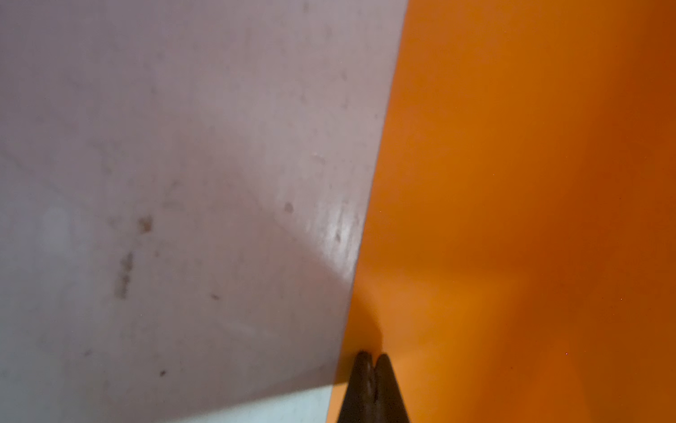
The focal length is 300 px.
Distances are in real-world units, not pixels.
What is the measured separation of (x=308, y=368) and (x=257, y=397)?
1.5 centimetres

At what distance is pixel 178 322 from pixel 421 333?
0.223ft

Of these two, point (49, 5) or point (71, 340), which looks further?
point (71, 340)

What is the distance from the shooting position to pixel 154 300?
0.220 feet

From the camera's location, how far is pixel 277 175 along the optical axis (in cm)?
6.3

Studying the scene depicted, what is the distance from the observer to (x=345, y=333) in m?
0.088

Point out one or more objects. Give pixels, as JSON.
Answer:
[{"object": "paper", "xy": [590, 168]}]

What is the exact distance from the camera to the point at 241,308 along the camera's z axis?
2.93 inches

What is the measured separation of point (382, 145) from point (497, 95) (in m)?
0.030

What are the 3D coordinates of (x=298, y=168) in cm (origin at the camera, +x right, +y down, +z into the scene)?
(-0.8, -0.8, 6.3)

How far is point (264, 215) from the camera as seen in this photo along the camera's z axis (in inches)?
2.58

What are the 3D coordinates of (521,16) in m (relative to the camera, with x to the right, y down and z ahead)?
(0.040, -0.040, 0.061)

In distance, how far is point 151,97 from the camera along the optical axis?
51 mm

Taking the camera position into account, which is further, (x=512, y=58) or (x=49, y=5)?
(x=512, y=58)

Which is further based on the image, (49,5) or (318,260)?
(318,260)

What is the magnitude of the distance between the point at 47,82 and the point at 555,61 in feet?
0.317

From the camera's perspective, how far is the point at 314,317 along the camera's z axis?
82mm

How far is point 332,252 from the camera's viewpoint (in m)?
0.075
